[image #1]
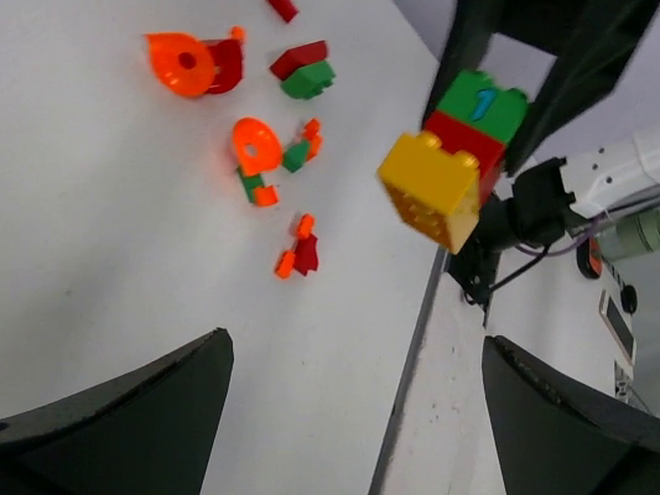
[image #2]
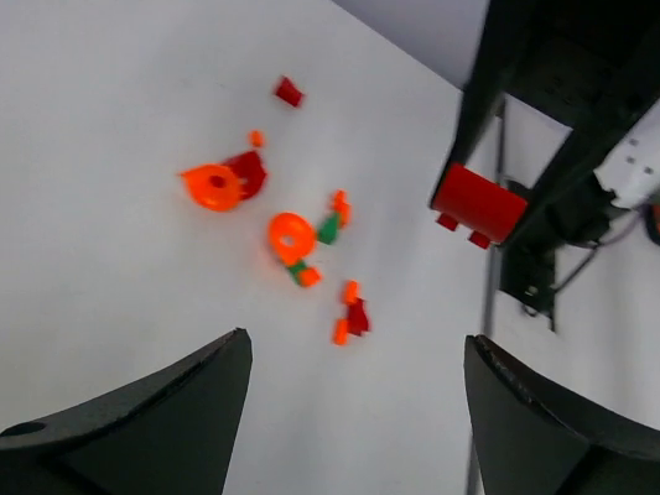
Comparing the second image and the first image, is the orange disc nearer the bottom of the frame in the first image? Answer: No.
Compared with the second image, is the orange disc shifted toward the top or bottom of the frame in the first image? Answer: Top.
